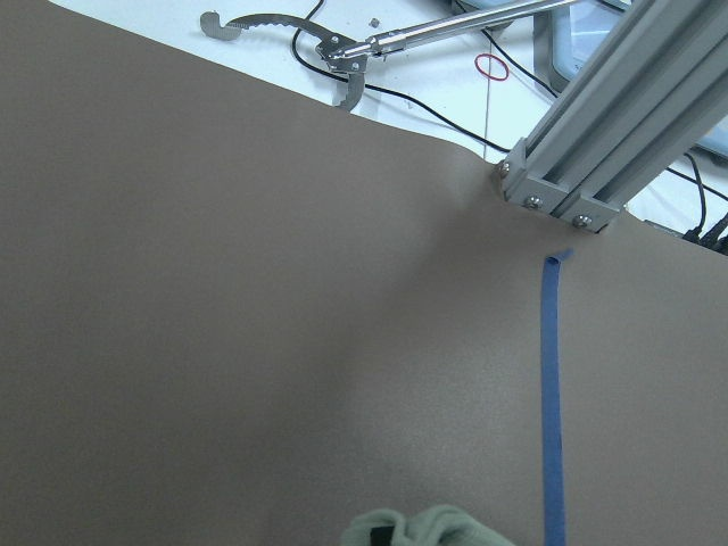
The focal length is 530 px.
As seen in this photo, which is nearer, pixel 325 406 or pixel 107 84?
pixel 325 406

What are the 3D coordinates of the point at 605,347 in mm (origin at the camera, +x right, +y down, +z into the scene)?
(127, 38, 279)

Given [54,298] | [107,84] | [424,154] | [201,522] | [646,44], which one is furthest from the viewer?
[424,154]

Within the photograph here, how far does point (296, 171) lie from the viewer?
0.275 metres

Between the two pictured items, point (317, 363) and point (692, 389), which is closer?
point (317, 363)

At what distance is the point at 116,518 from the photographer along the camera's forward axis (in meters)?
0.175

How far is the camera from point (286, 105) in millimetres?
298

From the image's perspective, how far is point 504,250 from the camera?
0.957ft

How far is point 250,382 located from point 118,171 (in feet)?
0.385

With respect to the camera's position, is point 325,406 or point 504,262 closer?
point 325,406

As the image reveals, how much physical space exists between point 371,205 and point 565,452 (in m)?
0.152

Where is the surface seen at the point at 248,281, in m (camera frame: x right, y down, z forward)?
(-0.051, 0.002, 0.234)

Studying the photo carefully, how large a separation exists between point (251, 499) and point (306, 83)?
1.248 ft

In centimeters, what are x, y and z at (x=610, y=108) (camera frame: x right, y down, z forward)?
(12.0, -8.2, 25.8)

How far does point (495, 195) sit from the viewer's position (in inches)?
12.30

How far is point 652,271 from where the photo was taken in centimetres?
32.1

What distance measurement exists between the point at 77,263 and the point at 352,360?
120 millimetres

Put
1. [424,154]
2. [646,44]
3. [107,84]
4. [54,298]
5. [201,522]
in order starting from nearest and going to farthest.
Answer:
[201,522] → [54,298] → [646,44] → [107,84] → [424,154]

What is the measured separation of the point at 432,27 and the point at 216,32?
20.4 cm

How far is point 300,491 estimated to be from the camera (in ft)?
0.643

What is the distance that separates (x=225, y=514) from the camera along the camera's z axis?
0.185 m

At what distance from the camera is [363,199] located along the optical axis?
280mm

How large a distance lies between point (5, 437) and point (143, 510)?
0.172 ft
